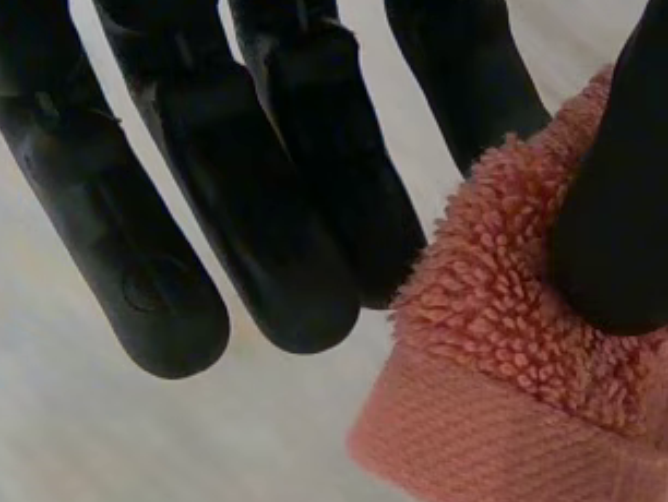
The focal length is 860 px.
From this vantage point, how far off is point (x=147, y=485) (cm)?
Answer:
51.5 cm.
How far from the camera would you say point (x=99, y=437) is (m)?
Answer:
That's 0.524 m.
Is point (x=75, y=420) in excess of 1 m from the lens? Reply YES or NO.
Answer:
NO
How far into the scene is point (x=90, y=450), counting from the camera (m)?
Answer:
It's about 0.523 m away.
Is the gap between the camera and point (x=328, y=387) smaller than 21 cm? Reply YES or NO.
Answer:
NO
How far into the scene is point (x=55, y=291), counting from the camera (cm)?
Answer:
It's roughly 54.8 cm from the lens.
